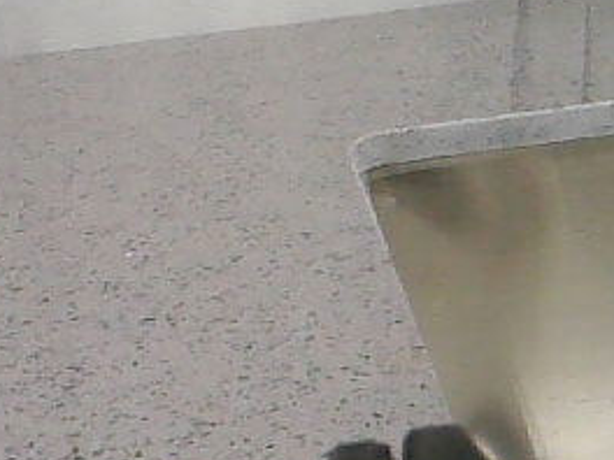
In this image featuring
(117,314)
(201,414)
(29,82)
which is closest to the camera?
(201,414)

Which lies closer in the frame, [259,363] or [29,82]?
[259,363]

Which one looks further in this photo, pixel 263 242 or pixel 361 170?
pixel 361 170

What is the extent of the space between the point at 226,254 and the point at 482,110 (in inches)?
6.09

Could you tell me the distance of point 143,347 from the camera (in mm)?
337

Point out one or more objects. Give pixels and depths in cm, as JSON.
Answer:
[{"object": "countertop", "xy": [15, 331], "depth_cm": 35.4}]

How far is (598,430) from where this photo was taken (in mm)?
537

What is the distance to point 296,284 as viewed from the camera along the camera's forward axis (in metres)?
0.363

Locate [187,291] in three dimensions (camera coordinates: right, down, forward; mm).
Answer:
(-38, 20, 367)

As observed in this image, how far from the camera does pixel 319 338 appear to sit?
33.2 cm

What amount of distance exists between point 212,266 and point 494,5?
0.303m

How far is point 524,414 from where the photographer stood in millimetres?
532

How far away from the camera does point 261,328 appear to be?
340 millimetres

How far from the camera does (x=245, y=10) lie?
62.9 cm

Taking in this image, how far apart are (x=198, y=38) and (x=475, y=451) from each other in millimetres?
531

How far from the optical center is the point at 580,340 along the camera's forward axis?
52.3 centimetres

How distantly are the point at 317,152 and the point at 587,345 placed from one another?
0.162m

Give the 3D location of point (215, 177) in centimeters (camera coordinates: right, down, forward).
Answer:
(-3.6, -2.1, 45.3)
